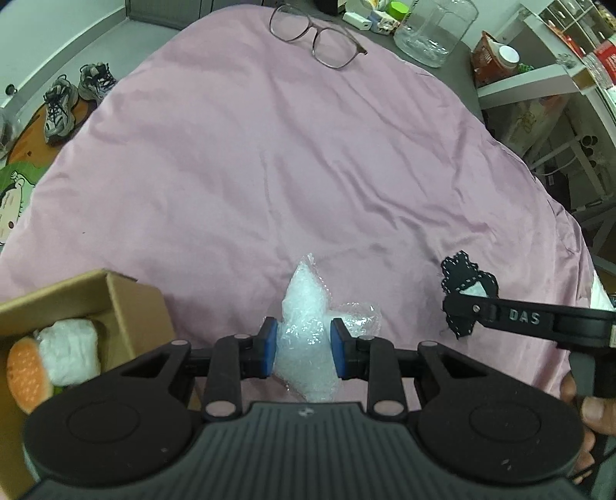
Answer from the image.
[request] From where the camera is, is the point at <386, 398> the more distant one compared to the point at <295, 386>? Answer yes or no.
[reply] No
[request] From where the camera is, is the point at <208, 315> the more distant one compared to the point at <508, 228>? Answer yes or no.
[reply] No
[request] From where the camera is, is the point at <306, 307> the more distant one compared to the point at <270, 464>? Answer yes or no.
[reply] Yes
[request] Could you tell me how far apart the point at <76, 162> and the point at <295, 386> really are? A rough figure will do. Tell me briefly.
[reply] Somewhere around 26 cm.
